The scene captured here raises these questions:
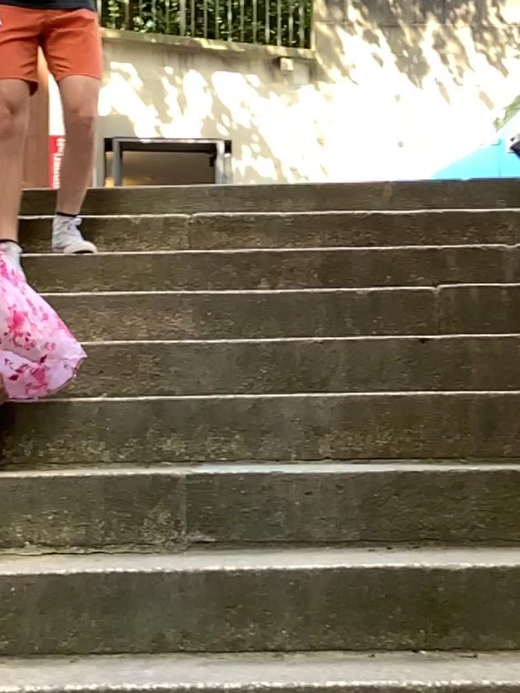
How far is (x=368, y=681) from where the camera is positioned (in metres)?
2.30

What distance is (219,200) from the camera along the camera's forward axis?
4922mm

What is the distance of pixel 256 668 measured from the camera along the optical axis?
234cm

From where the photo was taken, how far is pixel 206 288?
13.9 feet

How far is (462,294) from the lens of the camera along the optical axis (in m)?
4.02

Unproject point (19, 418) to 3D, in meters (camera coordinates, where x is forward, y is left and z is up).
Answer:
(3.45, 0.61, -0.19)

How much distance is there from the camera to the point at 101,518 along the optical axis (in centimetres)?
300

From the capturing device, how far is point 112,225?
4.71 metres

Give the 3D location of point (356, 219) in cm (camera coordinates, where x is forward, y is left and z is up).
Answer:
(466, -34, 45)

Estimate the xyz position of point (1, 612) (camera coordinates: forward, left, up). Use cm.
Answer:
(269, 51, -53)

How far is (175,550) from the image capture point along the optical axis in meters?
2.86

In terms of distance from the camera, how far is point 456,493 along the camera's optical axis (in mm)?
2978
